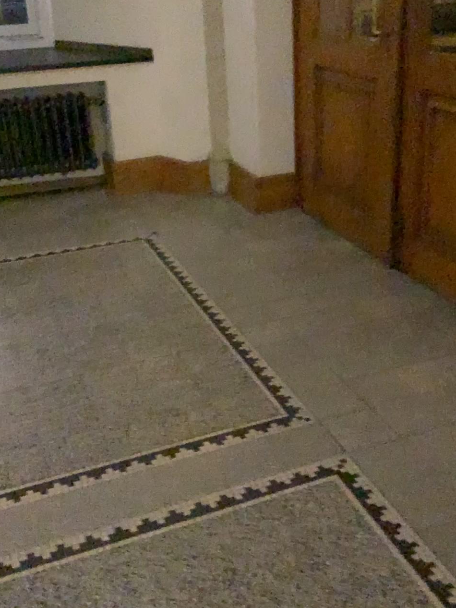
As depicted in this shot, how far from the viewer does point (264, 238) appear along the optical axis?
4.35 metres

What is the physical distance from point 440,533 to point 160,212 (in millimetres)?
3150

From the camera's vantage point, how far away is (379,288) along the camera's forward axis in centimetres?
362

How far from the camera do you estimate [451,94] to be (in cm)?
316

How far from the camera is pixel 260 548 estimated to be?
2099 millimetres

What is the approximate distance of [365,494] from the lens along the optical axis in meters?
2.26

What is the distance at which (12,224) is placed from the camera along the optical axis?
4890mm

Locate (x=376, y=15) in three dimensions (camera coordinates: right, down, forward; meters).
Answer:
(0.70, -1.37, 3.58)

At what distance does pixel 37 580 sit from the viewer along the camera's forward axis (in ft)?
6.70

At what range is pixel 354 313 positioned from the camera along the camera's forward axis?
3.37 metres

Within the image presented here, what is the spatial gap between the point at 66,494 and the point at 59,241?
7.75 feet

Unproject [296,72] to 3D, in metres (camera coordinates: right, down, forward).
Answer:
(0.40, -1.35, 4.44)

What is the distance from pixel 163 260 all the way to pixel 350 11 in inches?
67.6

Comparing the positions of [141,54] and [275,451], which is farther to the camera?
[141,54]

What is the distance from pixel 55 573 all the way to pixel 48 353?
1264 mm

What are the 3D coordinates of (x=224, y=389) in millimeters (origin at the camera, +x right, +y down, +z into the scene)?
(-12, 318, 2864)

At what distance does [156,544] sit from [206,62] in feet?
11.5

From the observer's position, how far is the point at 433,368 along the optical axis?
2903 mm

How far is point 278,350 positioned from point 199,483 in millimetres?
865
